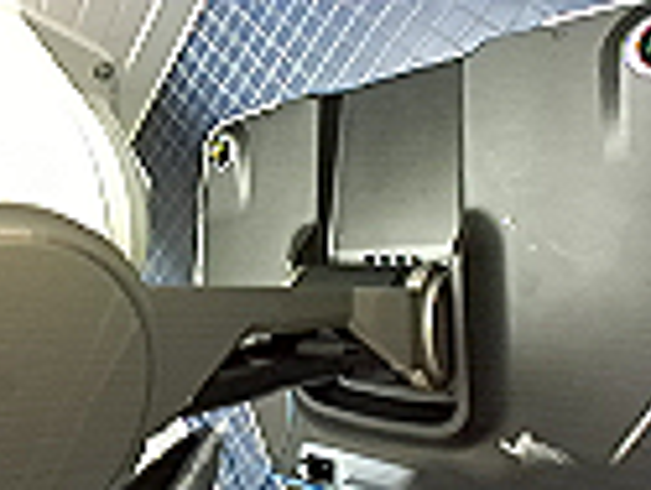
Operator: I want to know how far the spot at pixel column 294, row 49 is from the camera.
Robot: Approx. 97.3cm
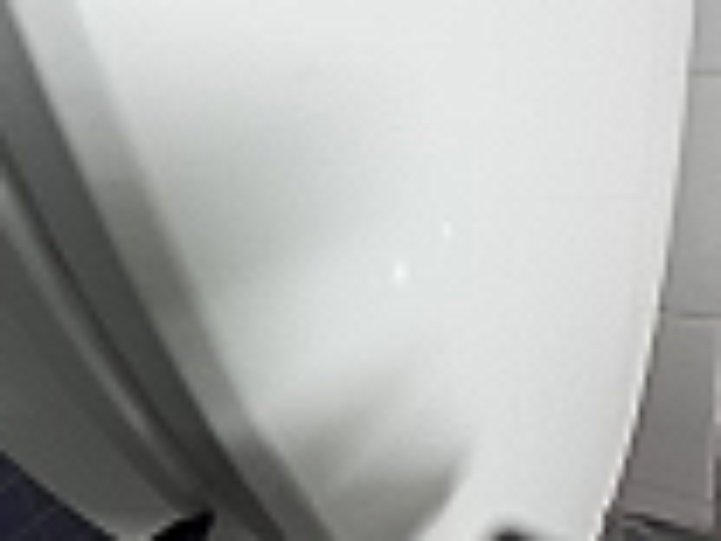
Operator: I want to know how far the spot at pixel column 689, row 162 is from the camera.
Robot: Approx. 40.5cm
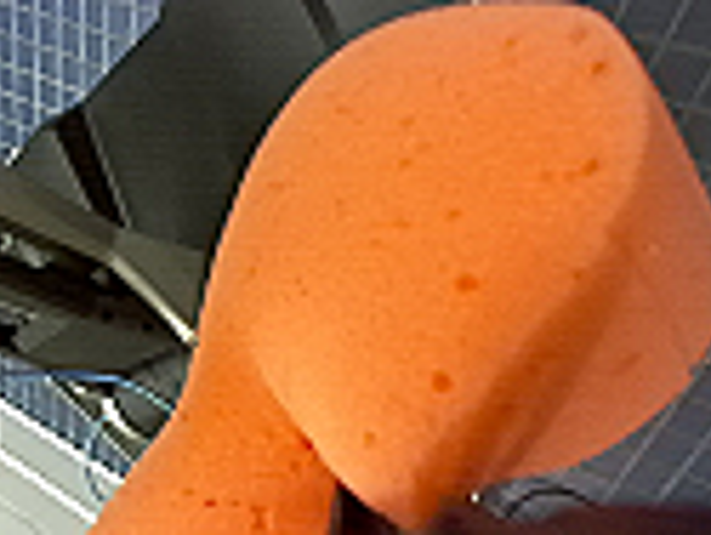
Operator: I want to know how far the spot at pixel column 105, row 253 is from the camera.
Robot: Approx. 33.4cm
